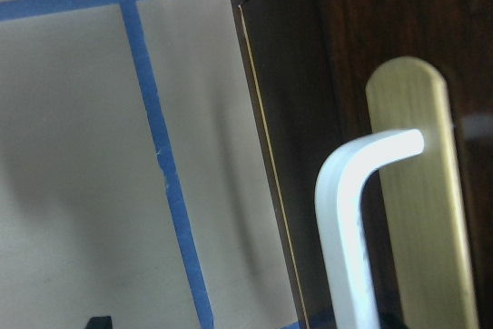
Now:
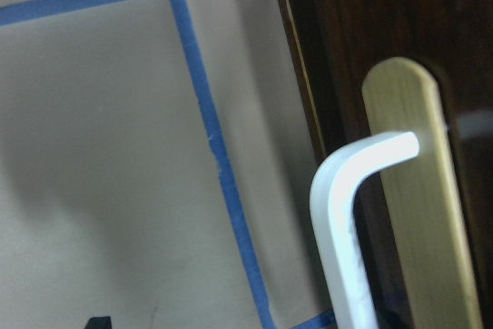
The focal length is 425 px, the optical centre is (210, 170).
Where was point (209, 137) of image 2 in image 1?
[157, 152]
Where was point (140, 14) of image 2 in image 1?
[89, 25]
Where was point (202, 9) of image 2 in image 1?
[155, 23]
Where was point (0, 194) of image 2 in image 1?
out of view
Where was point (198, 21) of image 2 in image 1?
[150, 34]
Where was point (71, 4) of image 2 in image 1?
[17, 11]
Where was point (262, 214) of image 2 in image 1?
[210, 231]
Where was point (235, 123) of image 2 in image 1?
[185, 138]
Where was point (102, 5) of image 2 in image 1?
[50, 14]
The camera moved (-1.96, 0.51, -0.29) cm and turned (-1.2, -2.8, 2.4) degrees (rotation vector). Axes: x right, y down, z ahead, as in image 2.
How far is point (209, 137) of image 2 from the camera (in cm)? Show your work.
Same point in image 1: (157, 152)
Lens distortion: small
Corrected for the turn = (157, 152) rotated by (1.2, 2.8, -2.4) degrees = (177, 145)
Parallax in x = 177 − 209 = -32 px
Pixels from centre = 177 − 210 = -33 px
Depth = (focal length × move right − pixels from centre × move ahead) / parallax = (425 × (-1.96) − (-33) × (-0.29)) / (-32) = (-833 − 9.57) / (-32) = -842.57 / (-32) = 26.3 cm
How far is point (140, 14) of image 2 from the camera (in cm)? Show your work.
Same point in image 1: (89, 25)
Lens distortion: small
Corrected for the turn = (89, 25) rotated by (1.2, 2.8, -2.4) degrees = (104, 22)
Parallax in x = 104 − 140 = -36 px
Pixels from centre = 104 − 210 = -106 px
Depth = (focal length × move right − pixels from centre × move ahead) / parallax = (425 × (-1.96) − (-106) × (-0.29)) / (-36) = (-833 − 30.74) / (-36) = -863.74 / (-36) = 24.0 cm
